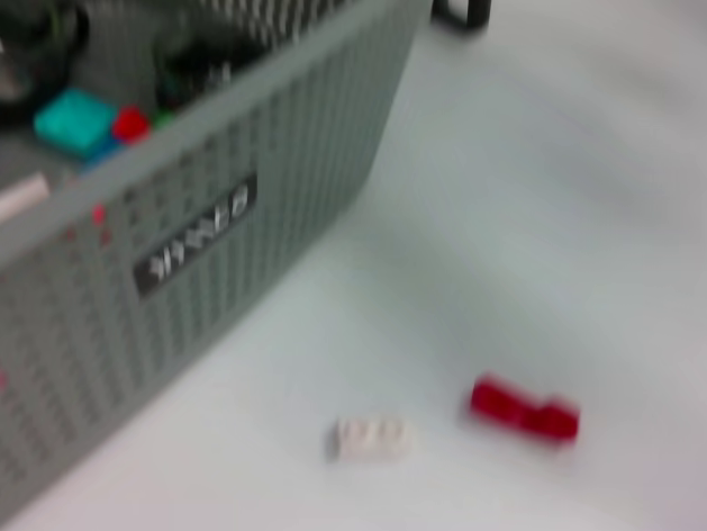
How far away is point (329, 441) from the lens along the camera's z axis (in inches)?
11.76

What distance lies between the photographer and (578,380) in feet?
1.11

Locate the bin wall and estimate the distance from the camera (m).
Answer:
[198,239], 0.233 m

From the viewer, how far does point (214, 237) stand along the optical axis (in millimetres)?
242

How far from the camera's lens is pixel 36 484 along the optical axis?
0.25 metres

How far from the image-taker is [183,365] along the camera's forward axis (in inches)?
11.43

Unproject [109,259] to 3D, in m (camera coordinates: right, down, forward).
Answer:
(-0.070, -0.002, 0.197)

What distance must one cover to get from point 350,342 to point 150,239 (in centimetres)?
14.3

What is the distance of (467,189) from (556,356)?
0.370 feet

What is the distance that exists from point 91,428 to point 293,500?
0.09 metres

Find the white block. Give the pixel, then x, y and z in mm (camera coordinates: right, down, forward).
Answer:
[372,435], at (8, 73, 293)

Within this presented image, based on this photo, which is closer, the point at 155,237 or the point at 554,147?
the point at 155,237

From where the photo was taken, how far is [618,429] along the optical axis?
327 millimetres

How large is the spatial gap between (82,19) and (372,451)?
0.967ft

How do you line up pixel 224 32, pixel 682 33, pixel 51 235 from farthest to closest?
pixel 682 33, pixel 224 32, pixel 51 235

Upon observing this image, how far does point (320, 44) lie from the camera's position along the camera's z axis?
0.21 m

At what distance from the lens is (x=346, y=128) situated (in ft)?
0.98

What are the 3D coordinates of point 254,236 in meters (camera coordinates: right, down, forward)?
(-0.039, -0.011, 0.273)

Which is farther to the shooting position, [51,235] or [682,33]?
[682,33]
